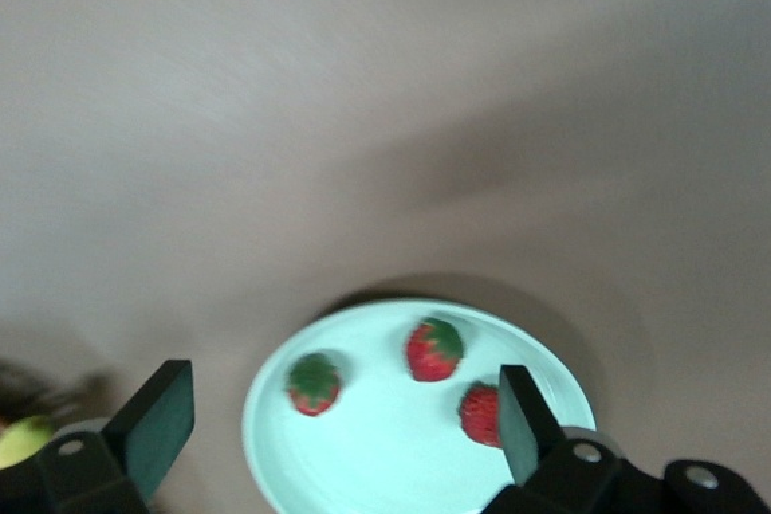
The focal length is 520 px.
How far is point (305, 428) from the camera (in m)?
0.32
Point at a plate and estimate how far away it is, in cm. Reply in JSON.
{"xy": [389, 450], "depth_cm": 32.4}
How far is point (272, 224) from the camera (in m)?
0.28
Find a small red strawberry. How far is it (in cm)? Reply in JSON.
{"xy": [478, 407], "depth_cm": 28.2}
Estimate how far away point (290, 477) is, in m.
0.32
